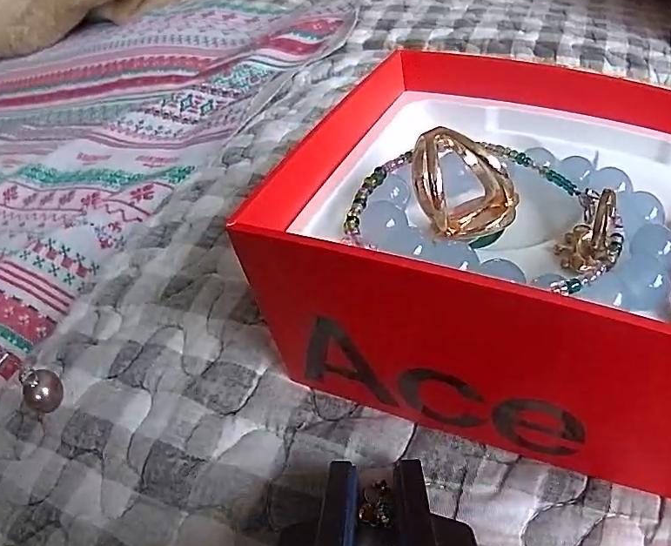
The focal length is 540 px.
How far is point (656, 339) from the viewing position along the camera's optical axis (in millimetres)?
74

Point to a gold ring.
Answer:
(464, 185)

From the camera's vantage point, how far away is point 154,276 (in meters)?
0.20

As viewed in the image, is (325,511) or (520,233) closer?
(325,511)

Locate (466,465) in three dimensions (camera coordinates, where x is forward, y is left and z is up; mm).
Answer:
(121, -32, -47)

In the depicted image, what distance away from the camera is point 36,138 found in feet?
1.61

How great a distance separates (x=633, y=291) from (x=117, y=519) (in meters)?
0.14

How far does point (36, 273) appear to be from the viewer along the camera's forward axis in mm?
282

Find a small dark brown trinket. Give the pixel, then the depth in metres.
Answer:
(373, 508), 0.115 metres

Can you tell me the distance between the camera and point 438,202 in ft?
0.41

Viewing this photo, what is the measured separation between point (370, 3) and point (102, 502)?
0.44 m

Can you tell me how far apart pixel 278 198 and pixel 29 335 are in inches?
8.69

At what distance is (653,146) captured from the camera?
0.437 feet

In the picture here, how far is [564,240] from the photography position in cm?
11.5

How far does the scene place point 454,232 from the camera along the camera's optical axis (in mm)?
121

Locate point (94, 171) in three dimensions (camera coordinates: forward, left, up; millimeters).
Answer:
(361, 177, 78)

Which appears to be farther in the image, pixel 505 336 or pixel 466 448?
pixel 466 448

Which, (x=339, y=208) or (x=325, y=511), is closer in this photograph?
(x=325, y=511)

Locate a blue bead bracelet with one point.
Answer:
[642, 241]

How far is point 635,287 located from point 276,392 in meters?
0.10
